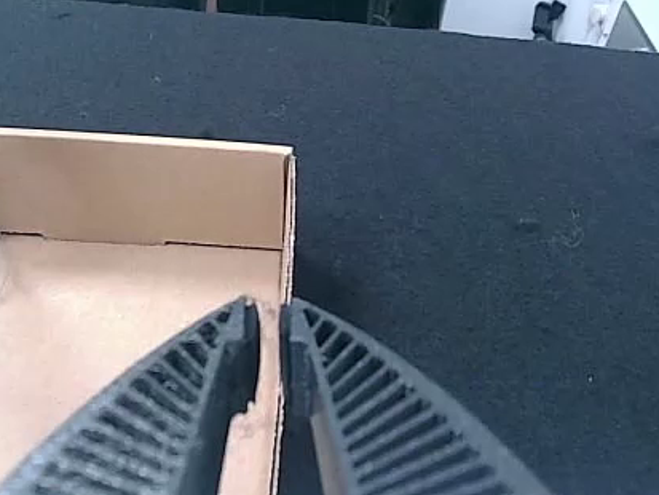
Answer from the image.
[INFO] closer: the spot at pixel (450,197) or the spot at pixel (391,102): the spot at pixel (450,197)
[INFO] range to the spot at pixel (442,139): 14.2 in
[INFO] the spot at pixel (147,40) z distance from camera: 16.2 in
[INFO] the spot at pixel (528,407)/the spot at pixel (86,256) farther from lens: the spot at pixel (86,256)
